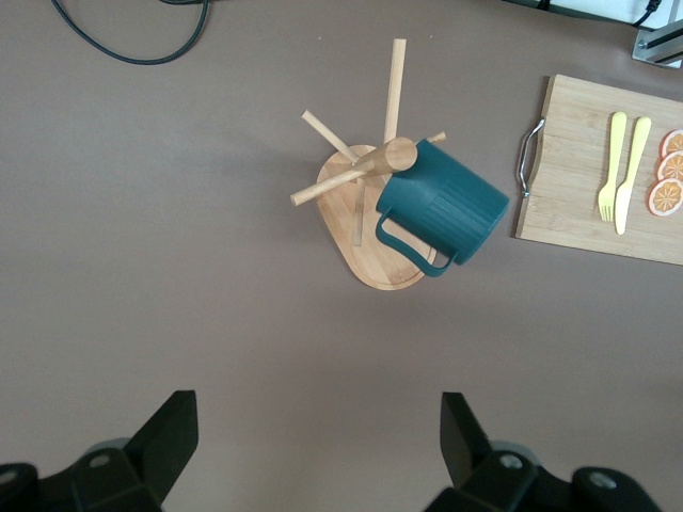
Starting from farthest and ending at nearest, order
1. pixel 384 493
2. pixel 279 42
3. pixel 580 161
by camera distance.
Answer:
pixel 384 493 > pixel 580 161 > pixel 279 42

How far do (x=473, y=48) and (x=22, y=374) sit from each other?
0.78 metres

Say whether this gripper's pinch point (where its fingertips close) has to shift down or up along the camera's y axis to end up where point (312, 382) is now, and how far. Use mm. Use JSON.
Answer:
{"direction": "down", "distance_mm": 123}

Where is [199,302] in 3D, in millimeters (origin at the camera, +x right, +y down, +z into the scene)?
(-208, 60, 589)

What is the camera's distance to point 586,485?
0.309 feet

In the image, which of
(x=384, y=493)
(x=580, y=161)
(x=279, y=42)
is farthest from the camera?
(x=384, y=493)

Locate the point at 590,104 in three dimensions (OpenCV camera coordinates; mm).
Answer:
(357, -227, 595)

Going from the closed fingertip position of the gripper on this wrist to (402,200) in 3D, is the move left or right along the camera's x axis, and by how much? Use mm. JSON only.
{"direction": "right", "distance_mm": 61}

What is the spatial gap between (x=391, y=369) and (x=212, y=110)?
45.5 centimetres

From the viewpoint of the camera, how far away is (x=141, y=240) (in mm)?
567

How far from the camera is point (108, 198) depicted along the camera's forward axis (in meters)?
0.55

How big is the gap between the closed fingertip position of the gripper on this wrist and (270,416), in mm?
506

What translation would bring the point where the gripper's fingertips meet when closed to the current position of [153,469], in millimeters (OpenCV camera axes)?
(-45, -2, -46)

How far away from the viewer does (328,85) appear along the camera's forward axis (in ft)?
1.86

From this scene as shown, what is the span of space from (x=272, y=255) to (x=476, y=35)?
424 millimetres

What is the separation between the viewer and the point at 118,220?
56.0 centimetres

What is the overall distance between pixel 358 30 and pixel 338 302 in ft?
1.25

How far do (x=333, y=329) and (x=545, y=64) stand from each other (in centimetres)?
49.5

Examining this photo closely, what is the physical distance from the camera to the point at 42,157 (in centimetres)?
53.7

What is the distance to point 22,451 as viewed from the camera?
59.0cm

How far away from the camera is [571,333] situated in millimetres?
669

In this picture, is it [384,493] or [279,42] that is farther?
[384,493]

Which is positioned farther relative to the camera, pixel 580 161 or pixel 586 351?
pixel 586 351

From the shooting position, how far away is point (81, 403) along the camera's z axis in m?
0.59

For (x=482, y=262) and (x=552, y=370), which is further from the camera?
(x=552, y=370)

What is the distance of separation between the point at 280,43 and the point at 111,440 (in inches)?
24.20

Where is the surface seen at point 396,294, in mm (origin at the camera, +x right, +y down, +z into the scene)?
(78, 52, 623)
